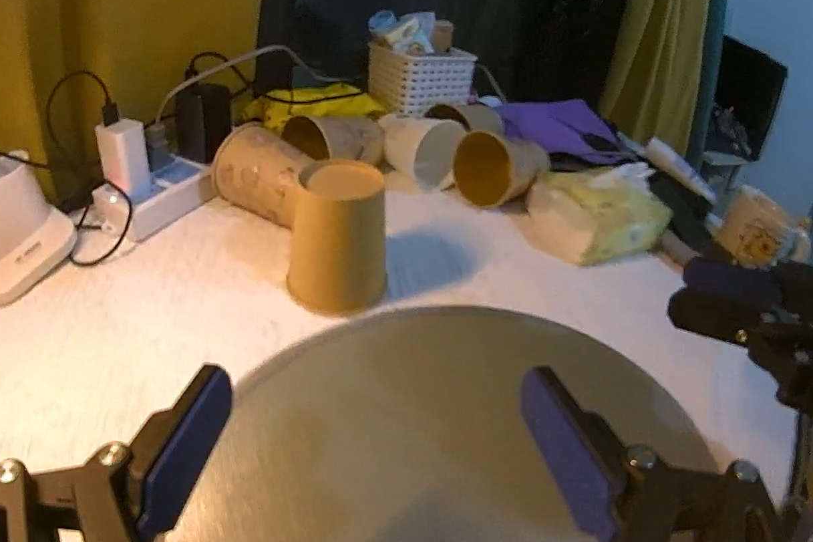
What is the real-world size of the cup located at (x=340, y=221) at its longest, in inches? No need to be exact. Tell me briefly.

The true length of the cup located at (x=340, y=221), not its pixel size, is 4 in.

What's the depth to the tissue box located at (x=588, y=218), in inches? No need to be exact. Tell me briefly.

The depth of the tissue box located at (x=588, y=218) is 12 in.

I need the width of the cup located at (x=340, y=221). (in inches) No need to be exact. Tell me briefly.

The breadth of the cup located at (x=340, y=221) is about 2 in.

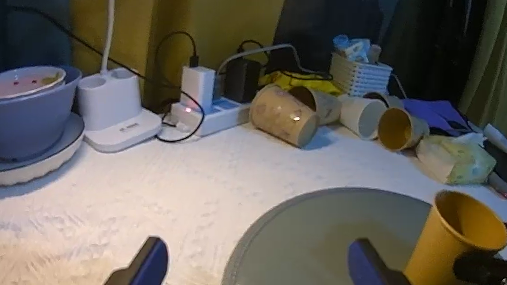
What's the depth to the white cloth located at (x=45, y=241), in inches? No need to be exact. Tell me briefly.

The depth of the white cloth located at (x=45, y=241) is 7 in.

